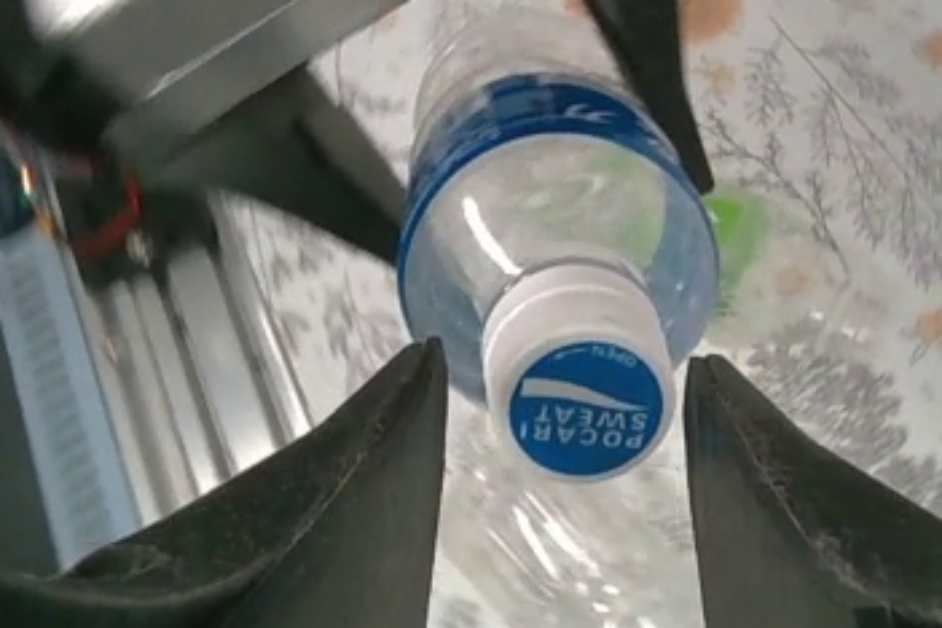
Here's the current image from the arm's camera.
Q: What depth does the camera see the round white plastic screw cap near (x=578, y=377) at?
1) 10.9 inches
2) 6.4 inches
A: 2) 6.4 inches
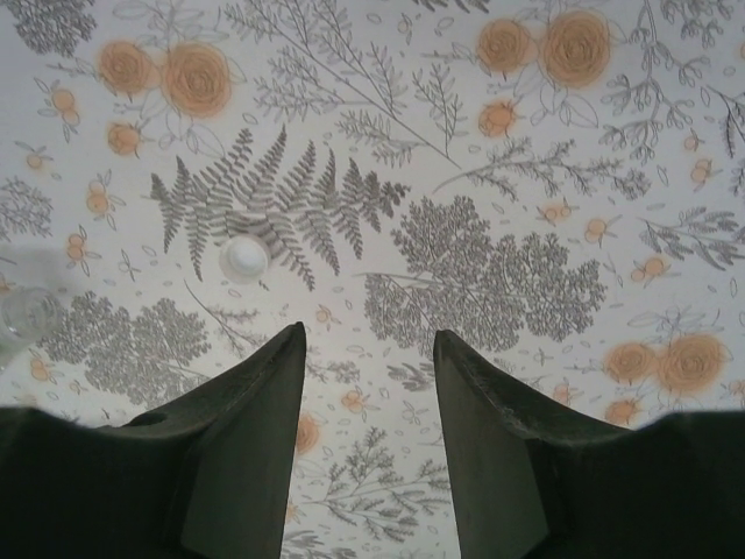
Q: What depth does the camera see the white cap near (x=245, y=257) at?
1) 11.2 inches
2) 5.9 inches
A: 1) 11.2 inches
